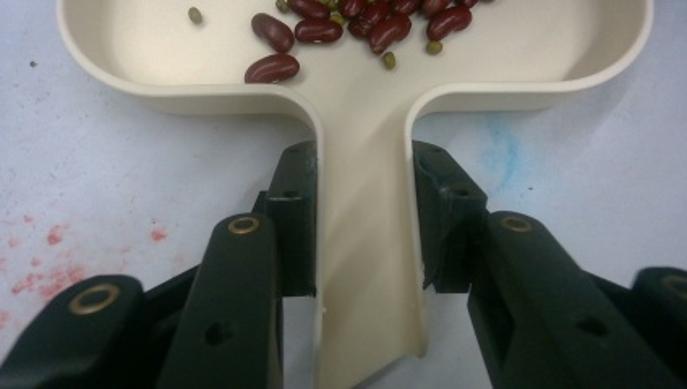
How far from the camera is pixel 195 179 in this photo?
4.51 inches

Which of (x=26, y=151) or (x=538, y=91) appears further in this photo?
(x=26, y=151)

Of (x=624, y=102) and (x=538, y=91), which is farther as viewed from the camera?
(x=624, y=102)

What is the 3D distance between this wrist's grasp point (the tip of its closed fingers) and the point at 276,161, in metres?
0.028

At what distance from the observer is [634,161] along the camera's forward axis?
117mm

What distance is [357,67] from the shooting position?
11.0 cm

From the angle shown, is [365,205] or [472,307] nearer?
[472,307]

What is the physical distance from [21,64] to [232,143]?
0.258 ft

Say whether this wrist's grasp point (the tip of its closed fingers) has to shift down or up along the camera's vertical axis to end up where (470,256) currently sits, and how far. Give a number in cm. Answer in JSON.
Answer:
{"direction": "down", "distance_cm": 1.8}

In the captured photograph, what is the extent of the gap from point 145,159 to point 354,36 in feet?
0.260

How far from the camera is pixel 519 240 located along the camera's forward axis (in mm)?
64

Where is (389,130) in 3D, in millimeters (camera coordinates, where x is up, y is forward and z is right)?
(19, 107, 14)

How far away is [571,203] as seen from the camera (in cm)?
11.4

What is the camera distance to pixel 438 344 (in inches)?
4.16

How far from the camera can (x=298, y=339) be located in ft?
0.336

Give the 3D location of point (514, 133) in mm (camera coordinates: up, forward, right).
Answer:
(21, 118, 57)

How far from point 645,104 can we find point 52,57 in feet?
0.673

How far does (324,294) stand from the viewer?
0.317ft

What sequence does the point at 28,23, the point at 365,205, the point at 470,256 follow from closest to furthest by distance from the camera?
the point at 470,256
the point at 365,205
the point at 28,23

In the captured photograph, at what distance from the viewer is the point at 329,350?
0.094 m

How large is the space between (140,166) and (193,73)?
3.5cm

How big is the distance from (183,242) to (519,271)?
96 millimetres

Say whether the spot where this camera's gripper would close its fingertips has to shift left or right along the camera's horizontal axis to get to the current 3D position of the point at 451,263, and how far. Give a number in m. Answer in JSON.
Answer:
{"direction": "right", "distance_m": 0.018}

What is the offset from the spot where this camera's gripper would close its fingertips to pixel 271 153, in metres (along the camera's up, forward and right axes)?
(0.009, 0.007, -0.028)

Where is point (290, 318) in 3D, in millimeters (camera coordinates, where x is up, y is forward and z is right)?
(-36, 103, -15)

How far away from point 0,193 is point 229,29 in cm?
9.0

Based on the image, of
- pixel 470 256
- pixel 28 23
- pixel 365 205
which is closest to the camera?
pixel 470 256
